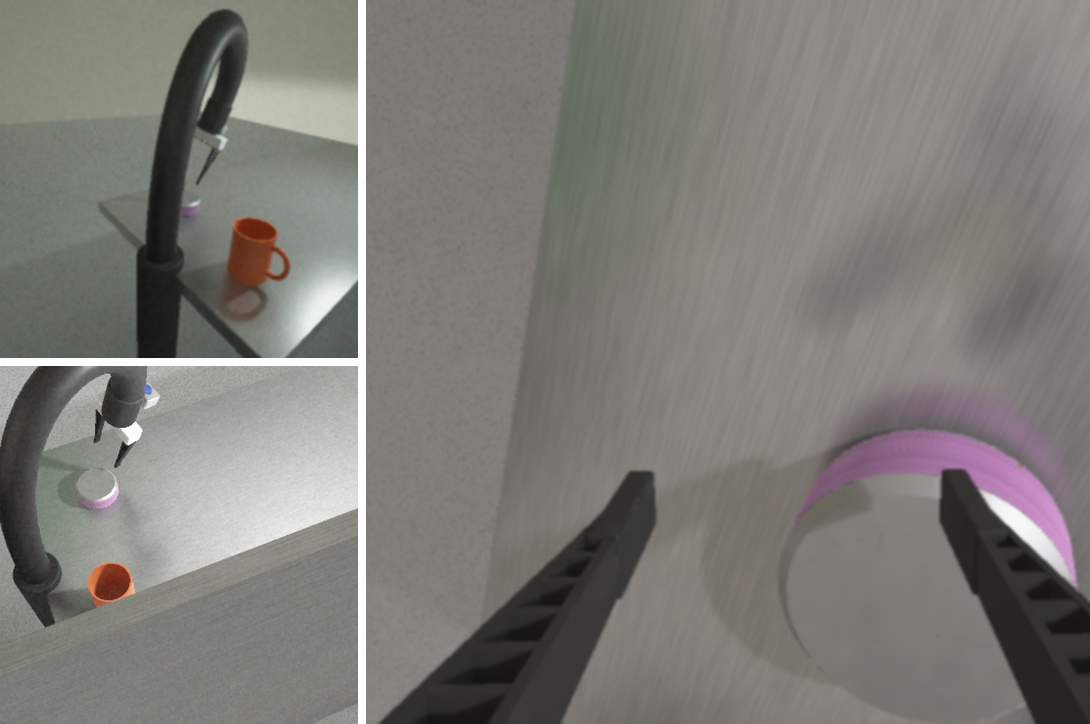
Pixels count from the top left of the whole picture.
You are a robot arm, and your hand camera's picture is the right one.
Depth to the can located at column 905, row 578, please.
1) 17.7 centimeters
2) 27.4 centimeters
1) 17.7 centimeters
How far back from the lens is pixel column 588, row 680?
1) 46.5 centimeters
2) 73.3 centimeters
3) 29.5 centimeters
3) 29.5 centimeters
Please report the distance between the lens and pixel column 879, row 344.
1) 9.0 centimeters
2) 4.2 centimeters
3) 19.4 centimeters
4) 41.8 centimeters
3) 19.4 centimeters
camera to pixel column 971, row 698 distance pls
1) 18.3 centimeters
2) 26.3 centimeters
1) 18.3 centimeters
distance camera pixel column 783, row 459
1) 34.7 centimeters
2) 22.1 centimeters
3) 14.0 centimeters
2) 22.1 centimeters
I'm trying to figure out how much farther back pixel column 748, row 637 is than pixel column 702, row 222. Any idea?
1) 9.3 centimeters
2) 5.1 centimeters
2) 5.1 centimeters
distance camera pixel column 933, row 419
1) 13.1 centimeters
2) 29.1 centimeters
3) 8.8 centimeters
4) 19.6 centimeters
4) 19.6 centimeters
